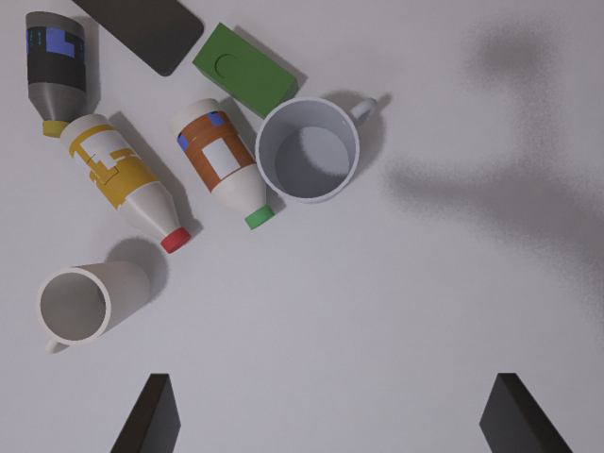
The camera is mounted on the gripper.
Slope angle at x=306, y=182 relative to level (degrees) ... 0 degrees
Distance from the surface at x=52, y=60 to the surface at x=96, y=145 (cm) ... 9.8 cm
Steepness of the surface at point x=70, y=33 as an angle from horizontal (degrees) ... 65 degrees
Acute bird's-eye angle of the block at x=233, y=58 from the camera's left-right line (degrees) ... 37 degrees
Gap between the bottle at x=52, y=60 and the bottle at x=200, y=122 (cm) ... 10.7 cm
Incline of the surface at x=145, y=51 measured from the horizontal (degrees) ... 0 degrees
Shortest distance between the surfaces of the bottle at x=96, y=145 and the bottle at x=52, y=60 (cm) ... 0.6 cm
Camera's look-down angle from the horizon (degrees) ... 85 degrees
